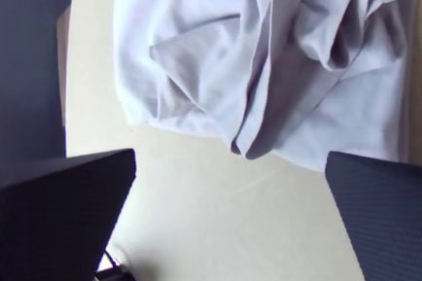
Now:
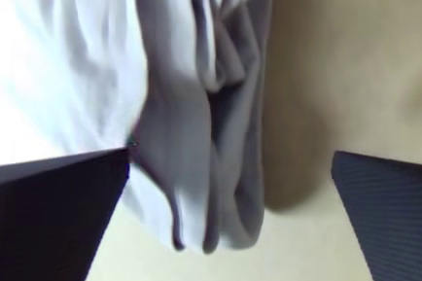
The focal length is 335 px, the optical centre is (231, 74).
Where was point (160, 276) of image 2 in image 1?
[291, 260]
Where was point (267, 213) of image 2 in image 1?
hidden
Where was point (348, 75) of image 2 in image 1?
out of view
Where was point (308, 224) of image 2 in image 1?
out of view
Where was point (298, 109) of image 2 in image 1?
out of view
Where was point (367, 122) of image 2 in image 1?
out of view
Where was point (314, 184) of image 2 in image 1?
out of view
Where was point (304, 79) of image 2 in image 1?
out of view
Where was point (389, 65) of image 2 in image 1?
out of view
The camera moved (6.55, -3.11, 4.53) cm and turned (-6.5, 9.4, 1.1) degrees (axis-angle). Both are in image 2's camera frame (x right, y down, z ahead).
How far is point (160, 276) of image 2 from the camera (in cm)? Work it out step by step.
Same point in image 1: (291, 260)
Lens distortion: too large to triangulate
Depth ≈ 22.1 cm
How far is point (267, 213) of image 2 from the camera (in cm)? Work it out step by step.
Same point in image 1: hidden, so can't triangulate
Depth ≈ 16.1 cm
